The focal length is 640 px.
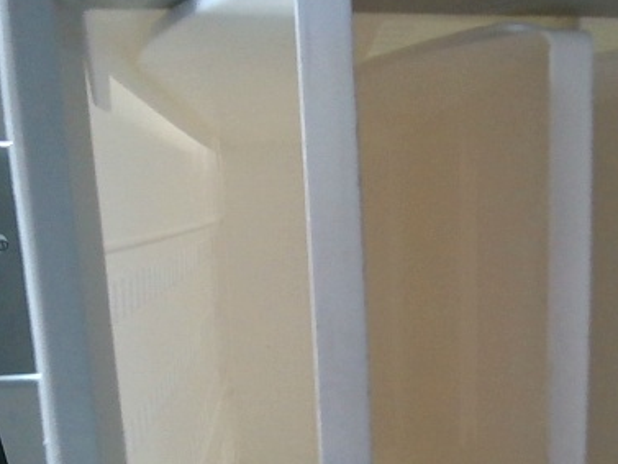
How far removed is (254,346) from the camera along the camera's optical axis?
48.4cm

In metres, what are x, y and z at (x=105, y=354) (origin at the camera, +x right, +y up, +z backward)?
(-0.052, -0.032, -0.168)

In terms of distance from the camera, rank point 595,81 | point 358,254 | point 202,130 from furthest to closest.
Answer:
point 202,130 → point 595,81 → point 358,254

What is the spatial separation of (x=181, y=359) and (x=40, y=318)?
0.149 metres

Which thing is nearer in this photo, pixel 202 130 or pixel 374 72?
pixel 374 72

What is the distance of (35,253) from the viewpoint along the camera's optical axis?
0.513 ft

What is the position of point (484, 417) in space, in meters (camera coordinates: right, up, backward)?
(0.059, -0.063, -0.206)

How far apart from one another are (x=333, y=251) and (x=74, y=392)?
74 millimetres

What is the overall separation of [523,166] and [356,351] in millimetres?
78

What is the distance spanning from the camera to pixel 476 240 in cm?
20.8

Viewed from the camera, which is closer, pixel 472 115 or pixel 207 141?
pixel 472 115

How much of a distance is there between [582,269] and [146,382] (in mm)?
155

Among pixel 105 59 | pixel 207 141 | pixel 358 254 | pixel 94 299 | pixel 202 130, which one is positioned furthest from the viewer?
pixel 207 141

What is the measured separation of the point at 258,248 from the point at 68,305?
1.061 feet

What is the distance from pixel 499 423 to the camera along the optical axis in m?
0.197

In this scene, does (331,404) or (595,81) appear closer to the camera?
(331,404)

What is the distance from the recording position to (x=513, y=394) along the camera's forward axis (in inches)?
7.39

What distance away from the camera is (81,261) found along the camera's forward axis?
0.527 feet

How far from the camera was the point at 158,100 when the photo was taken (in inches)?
10.04

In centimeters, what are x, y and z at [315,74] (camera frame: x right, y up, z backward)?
(0.2, 3.3, -14.0)

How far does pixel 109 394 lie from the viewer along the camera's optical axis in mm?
169

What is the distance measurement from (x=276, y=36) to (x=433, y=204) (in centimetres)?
9.2

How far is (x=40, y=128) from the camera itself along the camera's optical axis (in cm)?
15.6
